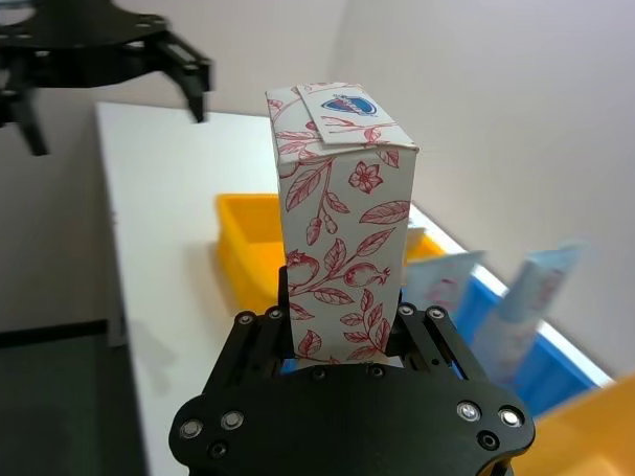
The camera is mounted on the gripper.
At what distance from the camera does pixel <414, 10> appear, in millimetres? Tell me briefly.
From the lens, pixel <414, 10> is about 686 millimetres away.
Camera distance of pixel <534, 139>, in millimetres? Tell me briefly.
Along the camera's viewing axis, pixel <534, 139> is 534 millimetres out.
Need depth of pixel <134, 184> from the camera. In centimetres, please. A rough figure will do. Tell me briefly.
In this image, the depth of pixel <134, 184> is roughly 59 centimetres.
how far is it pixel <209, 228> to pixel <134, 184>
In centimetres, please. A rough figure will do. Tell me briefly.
The straight-line distance between pixel <209, 228> and pixel <134, 184> is 15 centimetres.
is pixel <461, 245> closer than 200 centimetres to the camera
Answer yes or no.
Yes
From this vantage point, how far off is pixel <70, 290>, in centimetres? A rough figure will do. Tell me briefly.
The camera is separated from pixel <70, 290> by 105 centimetres.
